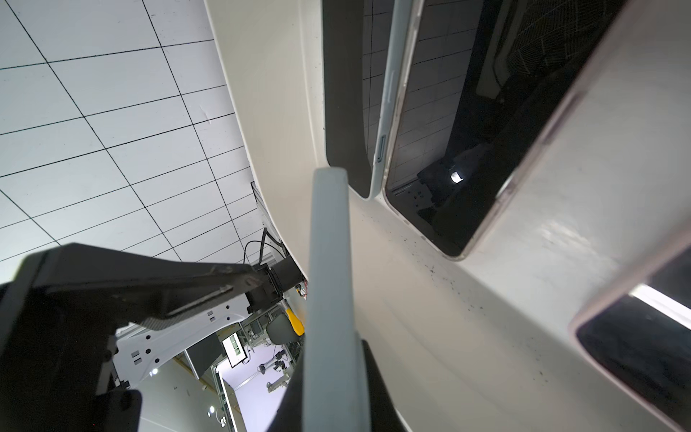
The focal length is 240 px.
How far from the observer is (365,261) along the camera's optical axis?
0.218 m

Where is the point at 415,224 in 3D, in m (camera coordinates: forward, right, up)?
(0.180, 0.058, -0.006)

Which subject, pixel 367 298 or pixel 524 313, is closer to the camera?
pixel 524 313

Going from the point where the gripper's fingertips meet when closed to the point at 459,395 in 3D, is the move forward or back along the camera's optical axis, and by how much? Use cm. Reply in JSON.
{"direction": "forward", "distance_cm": 5.2}

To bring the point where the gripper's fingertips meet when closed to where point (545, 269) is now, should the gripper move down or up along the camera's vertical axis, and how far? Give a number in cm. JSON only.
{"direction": "up", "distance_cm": 2.6}

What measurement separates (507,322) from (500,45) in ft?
0.469

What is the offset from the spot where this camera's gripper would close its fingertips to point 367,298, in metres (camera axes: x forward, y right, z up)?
(0.102, 0.025, -0.012)

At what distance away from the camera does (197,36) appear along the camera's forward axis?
1.607ft

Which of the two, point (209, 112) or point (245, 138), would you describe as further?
point (209, 112)

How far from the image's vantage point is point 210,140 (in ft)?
1.977

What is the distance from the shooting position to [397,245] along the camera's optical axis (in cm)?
21.4

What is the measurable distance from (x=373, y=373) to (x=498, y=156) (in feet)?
0.331

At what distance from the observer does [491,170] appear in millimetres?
116

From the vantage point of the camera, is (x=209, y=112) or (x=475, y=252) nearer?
(x=475, y=252)

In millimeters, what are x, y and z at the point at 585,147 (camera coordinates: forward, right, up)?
(89, 91, 24)

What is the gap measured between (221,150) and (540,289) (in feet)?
2.218

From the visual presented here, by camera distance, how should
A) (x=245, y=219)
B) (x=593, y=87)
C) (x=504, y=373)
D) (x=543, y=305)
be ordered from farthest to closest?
(x=245, y=219), (x=504, y=373), (x=543, y=305), (x=593, y=87)

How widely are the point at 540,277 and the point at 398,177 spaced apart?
0.095 m

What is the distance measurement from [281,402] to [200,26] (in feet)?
2.091

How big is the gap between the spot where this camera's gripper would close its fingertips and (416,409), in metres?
0.092

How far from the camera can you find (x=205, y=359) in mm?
951

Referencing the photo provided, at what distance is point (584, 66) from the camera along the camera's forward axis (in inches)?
3.07

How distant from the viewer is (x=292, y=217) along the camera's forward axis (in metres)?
0.256

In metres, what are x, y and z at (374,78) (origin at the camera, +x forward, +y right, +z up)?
(0.149, 0.023, 0.079)

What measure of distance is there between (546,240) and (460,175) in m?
0.048

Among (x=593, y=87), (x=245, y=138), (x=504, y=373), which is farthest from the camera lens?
(x=245, y=138)

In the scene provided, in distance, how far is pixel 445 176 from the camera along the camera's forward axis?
0.139 m
